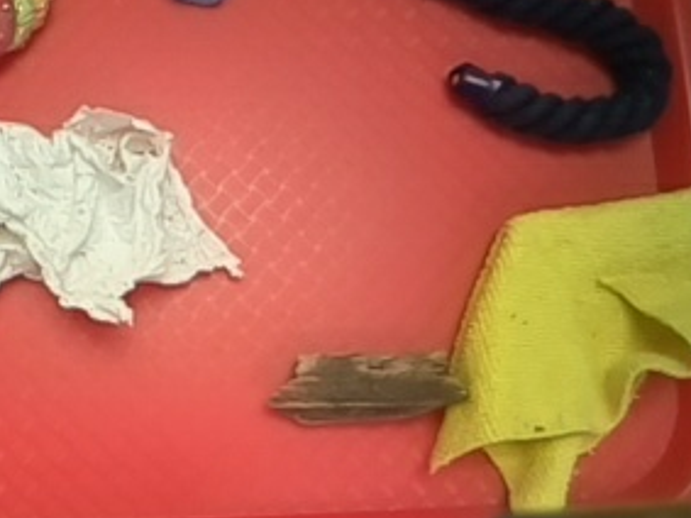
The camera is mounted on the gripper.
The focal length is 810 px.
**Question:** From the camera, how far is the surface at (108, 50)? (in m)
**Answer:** 0.325 m

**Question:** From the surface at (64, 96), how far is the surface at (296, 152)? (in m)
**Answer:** 0.096 m

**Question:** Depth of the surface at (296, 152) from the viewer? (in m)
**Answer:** 0.335 m

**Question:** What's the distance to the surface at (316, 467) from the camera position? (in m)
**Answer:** 0.313 m

